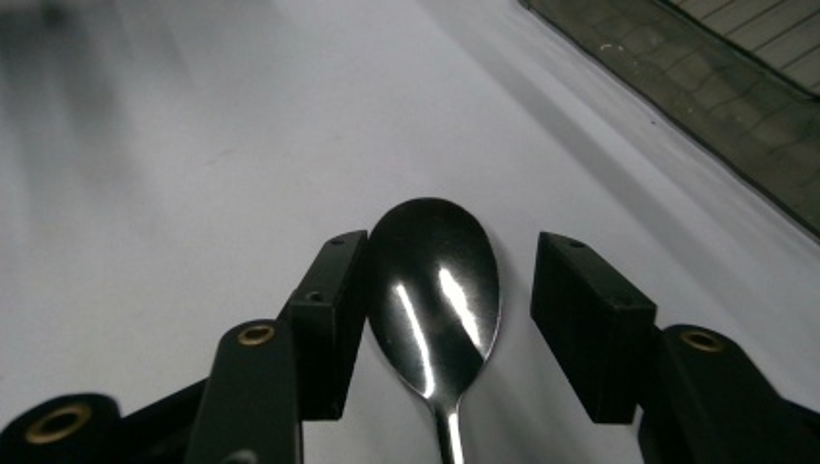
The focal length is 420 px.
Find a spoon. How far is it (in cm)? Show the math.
Position in the image: (434, 294)
Edges: (375, 334), (495, 328)
Apparent span = √((495 - 375)² + (334 - 328)²) = 120 px
Physical span ≈ 2.7 cm
Depth = focal length × physical span / apparent span = 420 × 2.7 / 120 = 9.4 cm
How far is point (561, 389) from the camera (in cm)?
10.3
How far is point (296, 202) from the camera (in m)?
0.14
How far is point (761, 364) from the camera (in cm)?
9.9
